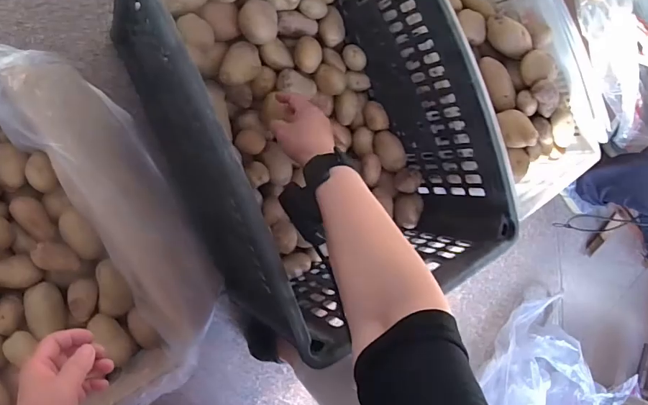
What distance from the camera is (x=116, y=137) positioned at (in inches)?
18.68

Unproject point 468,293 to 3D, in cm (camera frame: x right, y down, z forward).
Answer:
(31.4, 17.6, 89.7)

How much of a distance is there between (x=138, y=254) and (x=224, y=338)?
0.28 metres

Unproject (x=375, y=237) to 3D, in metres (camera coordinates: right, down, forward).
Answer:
(0.042, 0.027, 0.360)

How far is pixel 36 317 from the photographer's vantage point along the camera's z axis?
1.372ft

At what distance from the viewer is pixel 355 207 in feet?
1.27

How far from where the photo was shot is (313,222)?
0.44 m

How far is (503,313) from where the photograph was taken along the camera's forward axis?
94.7 cm

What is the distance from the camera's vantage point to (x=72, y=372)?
29.7cm

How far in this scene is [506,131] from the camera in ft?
2.08

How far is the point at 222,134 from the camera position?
36.2cm

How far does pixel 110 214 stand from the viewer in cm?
41.5

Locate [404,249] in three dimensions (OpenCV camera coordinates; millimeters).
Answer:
(64, 35, 346)
